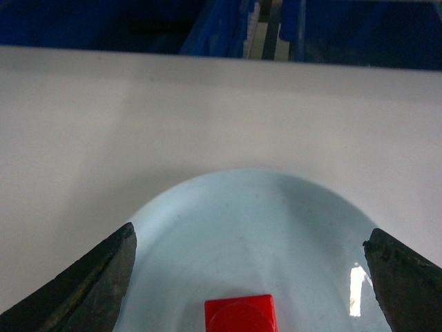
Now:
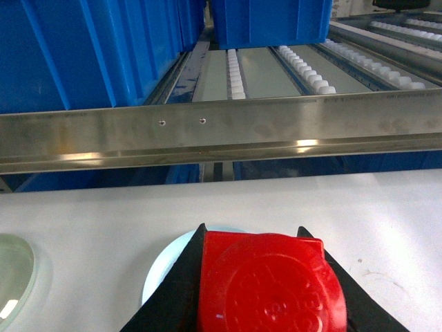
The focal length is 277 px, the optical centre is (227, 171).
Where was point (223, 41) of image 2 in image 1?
out of view
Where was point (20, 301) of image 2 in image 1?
out of view
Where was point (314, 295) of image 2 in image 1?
on the gripper
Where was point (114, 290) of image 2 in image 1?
[39, 258]
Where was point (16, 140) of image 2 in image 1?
out of view
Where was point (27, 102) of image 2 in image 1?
out of view
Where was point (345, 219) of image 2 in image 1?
out of view
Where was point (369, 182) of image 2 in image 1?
out of view
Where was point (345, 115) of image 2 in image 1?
out of view
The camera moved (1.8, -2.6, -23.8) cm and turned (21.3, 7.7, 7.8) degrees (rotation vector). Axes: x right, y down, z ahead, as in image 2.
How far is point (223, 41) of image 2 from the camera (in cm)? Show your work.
Same point in image 1: out of view, so can't triangulate
Depth: about 79.3 cm
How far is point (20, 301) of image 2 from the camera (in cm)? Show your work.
Same point in image 1: out of view, so can't triangulate
Depth: about 34.6 cm
